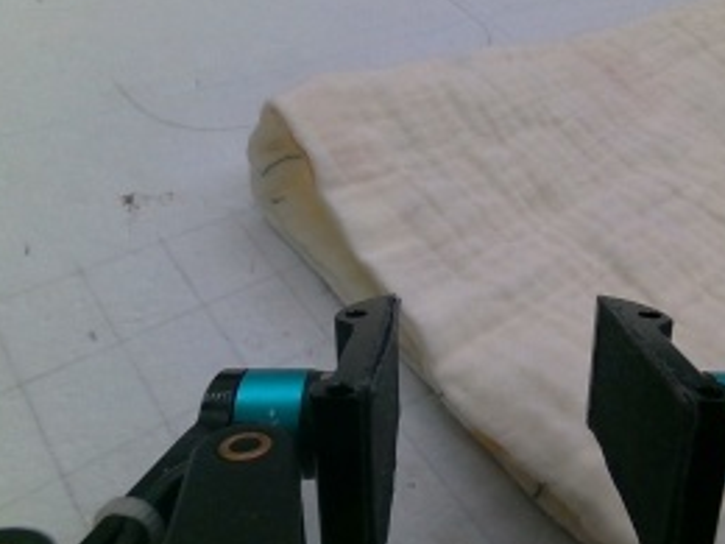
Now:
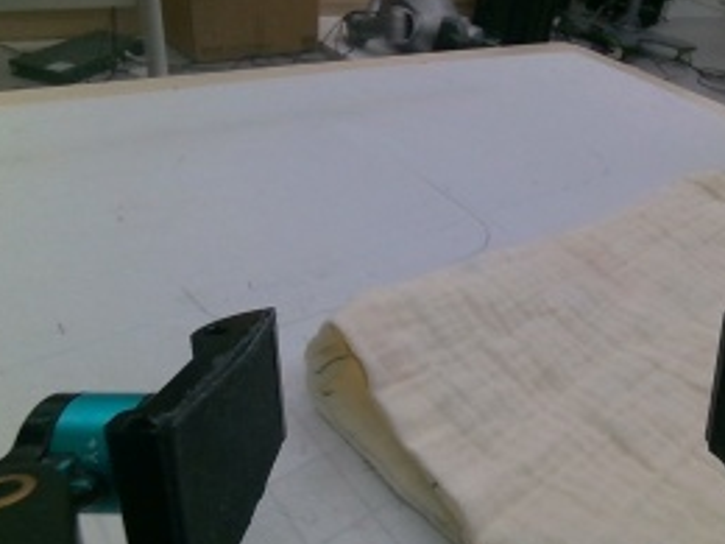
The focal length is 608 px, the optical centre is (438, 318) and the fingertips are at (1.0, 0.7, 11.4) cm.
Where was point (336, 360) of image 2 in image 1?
[285, 160]
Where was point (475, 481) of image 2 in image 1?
[441, 302]
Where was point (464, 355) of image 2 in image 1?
[442, 161]
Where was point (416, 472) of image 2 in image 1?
[372, 289]
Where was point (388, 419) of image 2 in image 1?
[340, 225]
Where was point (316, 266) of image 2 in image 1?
[278, 65]
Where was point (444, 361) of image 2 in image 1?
[416, 165]
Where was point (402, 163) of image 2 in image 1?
out of view
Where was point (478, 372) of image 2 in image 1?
[458, 181]
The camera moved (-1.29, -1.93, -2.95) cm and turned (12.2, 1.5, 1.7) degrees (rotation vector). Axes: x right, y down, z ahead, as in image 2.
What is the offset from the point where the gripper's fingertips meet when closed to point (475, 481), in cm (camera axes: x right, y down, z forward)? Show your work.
In image 1: (441, 302)
Lens distortion: small
Corrected for the turn = (441, 302) rotated by (-12.2, -1.5, -1.7) degrees = (426, 433)
Disparity in x = 426 - 475 = -49 px
Pixels from centre = 426 - 438 = -12 px
Depth = (focal length * move right - pixels from centre * move ahead) / disparity = (608 * (-1.29) - (-12) * (-2.95)) / (-49) = (-784.32 - 35.4) / (-49) = -819.72 / (-49) = 16.7 cm
Right of the camera = (x - centre x) * depth / focal length = (475 - 438) * 16.7 / 608 = 1.0 cm
Down from the camera = (y - centre y) * depth / focal length = (481 - 318) * 16.7 / 608 = 4.5 cm
Offset = (right, down, depth) - fingertips = (1.0, 4.5, 16.7) - (1.0, 0.7, 11.4) = (0.0, 3.8, 5.3) cm
If I closed now, would that point be between the fingertips? no
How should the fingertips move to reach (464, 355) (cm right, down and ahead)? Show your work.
In image 1: (442, 161)
Lens distortion: small
Corrected for the turn = (442, 161) rotated by (-12.2, -1.5, -1.7) degrees = (424, 294)
Disparity in y = 294 - 355 = -61 px
Pixels from centre = 294 - 318 = -24 px
Depth = (focal length * move down - pixels from centre * move ahead) / disparity = (608 * (-1.93) - (-24) * (-2.95)) / (-61) = (-1173.44 - 70.8) / (-61) = -1244.24 / (-61) = 20.4 cm
Right of the camera = (x - centre x) * depth / focal length = (464 - 438) * 20.4 / 608 = 0.9 cm
Down from the camera = (y - centre y) * depth / focal length = (355 - 318) * 20.4 / 608 = 1.2 cm
Offset = (right, down, depth) - fingertips = (0.9, 1.2, 20.4) - (1.0, 0.7, 11.4) = (-0.1, 0.5, 9.0) cm
If I closed now, would that point be between the fingertips? no
